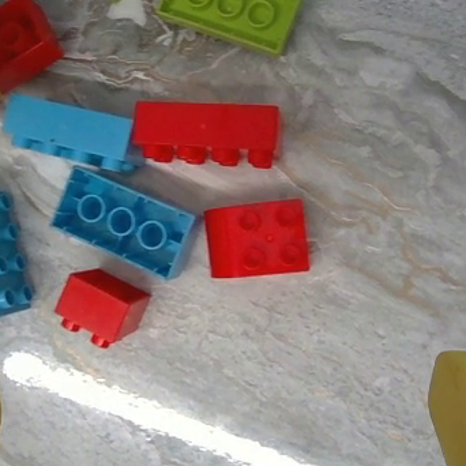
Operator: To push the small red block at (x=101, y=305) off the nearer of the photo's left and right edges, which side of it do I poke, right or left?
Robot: Right.
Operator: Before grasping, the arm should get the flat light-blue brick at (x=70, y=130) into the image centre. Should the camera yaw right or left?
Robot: Left.
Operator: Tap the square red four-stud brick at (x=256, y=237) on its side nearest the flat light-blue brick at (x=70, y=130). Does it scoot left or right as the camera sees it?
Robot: Right.
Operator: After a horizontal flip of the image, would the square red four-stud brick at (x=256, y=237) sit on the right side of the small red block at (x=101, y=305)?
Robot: No.
